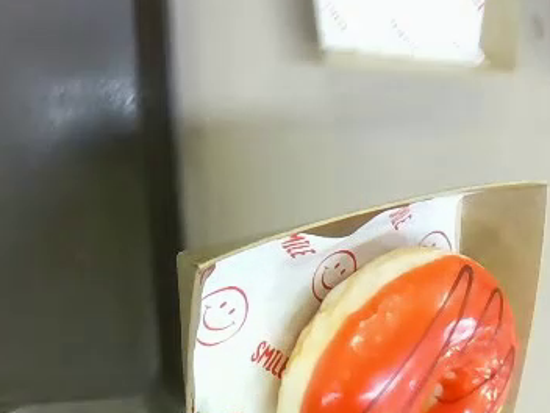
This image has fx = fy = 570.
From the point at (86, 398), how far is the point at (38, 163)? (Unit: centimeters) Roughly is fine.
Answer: 15 centimeters.
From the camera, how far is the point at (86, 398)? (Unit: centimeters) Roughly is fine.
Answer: 32 centimeters.
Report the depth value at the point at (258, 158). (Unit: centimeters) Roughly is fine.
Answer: 32 centimeters.
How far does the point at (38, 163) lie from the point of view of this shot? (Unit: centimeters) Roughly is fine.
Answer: 28 centimeters.
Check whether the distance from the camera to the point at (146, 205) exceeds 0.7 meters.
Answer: Nope.
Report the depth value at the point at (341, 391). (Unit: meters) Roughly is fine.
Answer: 0.14 meters.
